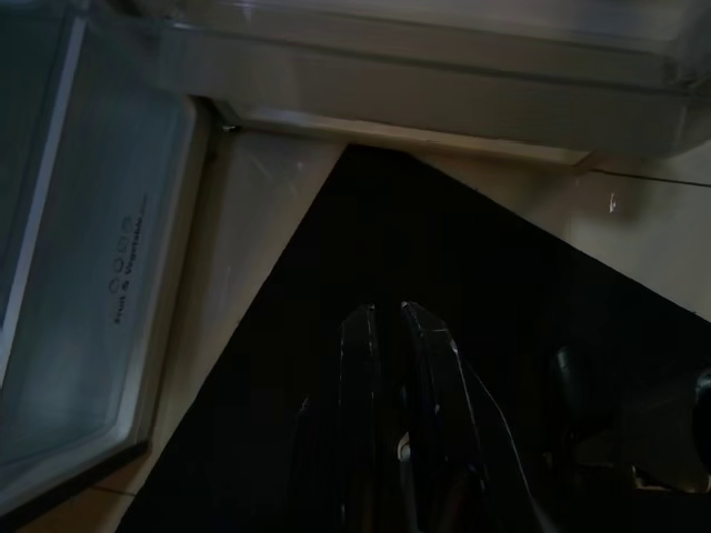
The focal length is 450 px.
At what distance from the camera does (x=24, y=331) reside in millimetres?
418

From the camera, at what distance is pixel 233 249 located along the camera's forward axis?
709mm

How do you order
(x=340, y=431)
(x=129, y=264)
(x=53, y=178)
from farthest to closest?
(x=129, y=264)
(x=53, y=178)
(x=340, y=431)

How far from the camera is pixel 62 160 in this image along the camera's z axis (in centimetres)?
43.1

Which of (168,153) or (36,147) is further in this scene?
(168,153)

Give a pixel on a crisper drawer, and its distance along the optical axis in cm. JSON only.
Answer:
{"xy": [101, 279], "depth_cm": 53.1}

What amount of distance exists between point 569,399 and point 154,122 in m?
0.67

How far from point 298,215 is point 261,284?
122 mm

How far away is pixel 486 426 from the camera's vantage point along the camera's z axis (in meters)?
0.07

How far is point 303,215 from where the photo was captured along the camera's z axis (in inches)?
27.70

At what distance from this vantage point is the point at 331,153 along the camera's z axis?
719mm

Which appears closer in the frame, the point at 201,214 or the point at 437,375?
the point at 437,375

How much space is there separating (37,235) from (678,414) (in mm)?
594

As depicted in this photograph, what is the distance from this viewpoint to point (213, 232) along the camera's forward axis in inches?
27.97

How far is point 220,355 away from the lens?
2.253ft

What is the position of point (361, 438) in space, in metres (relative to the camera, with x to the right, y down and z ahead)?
(0.000, 0.026, 0.067)

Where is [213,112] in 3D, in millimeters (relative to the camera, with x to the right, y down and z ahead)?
(-231, -237, 692)

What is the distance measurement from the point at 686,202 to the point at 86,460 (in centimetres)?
87.9
